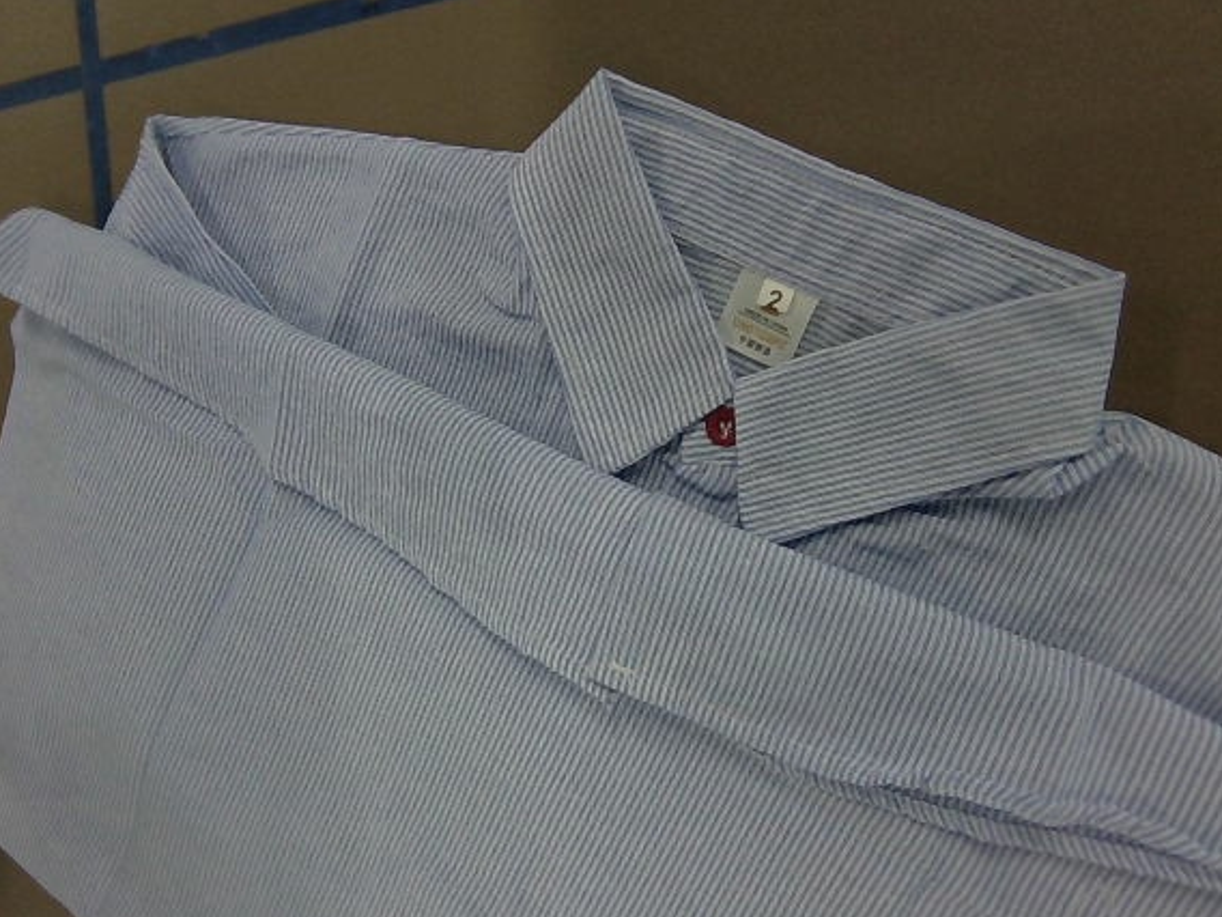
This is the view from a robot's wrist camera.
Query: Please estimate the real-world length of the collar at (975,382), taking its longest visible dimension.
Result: 17.2 cm.
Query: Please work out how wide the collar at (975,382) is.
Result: 9.3 cm.
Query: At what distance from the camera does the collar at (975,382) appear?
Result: 27.0 cm.
